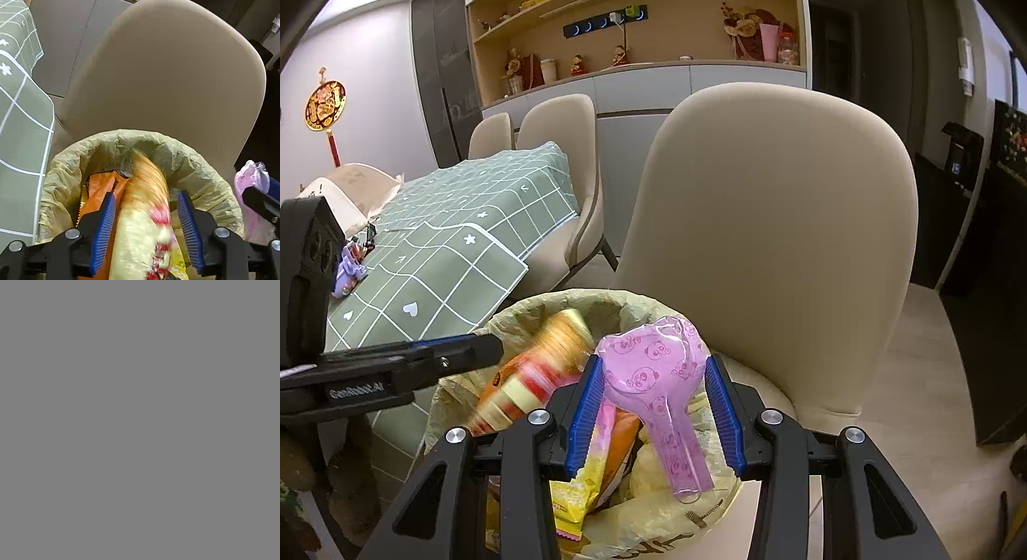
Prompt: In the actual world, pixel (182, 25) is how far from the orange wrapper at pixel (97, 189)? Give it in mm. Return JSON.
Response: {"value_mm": 347}

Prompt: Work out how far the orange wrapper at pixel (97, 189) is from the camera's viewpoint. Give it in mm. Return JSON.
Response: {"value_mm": 173}

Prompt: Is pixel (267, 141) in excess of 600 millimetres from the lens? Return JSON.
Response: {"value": true}

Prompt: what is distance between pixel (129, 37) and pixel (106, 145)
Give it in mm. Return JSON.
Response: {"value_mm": 262}

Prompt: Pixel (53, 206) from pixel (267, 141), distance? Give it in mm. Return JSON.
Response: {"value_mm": 1746}

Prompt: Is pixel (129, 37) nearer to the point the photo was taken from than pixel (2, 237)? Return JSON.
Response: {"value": false}

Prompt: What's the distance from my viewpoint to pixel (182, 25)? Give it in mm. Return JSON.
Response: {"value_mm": 337}

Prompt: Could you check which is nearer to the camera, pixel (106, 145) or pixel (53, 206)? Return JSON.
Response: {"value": "pixel (53, 206)"}

